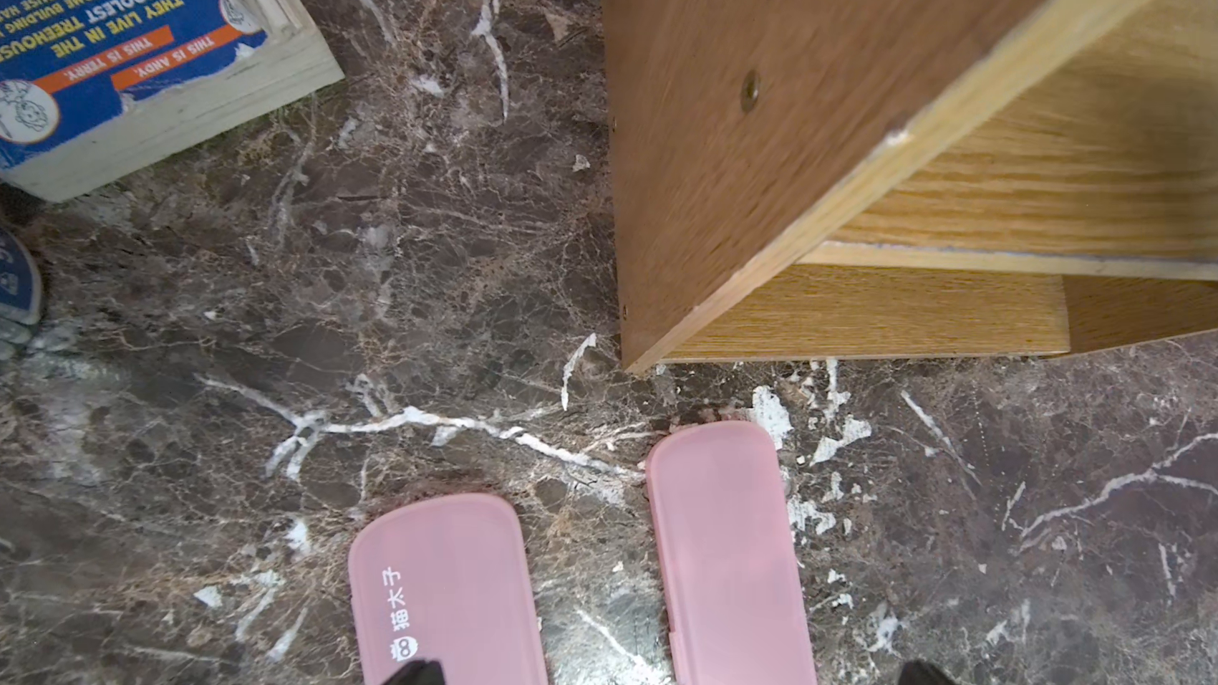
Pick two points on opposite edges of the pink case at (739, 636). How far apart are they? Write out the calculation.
Actual size: about 7.7 cm
Edges: (671, 648), (806, 625)
Size in pixels = sqrt((806 - 671)^2 + (648 - 625)^2) = 137 px
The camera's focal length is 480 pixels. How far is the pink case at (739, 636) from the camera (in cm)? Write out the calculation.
Distance from the camera = focal length * actual size / size in pixels = 480 * 7.7 / 137 = 27.0 cm
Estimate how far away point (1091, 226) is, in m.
0.131
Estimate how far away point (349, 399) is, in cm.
23.1
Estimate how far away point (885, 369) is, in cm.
31.5
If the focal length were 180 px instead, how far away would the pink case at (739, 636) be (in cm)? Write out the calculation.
Distance from the camera = focal length * actual size / size in pixels = 180 * 7.7 / 137 = 10.1 cm
